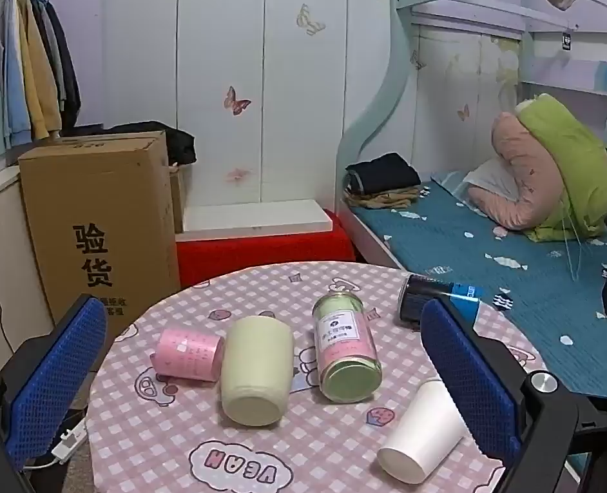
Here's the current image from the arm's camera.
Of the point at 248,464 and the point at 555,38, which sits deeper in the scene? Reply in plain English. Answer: I'd go with the point at 555,38.
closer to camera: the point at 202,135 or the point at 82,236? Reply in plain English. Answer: The point at 82,236 sits closer.
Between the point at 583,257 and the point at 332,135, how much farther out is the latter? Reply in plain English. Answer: 58 cm, approximately.
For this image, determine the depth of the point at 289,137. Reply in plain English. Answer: Around 182 cm.
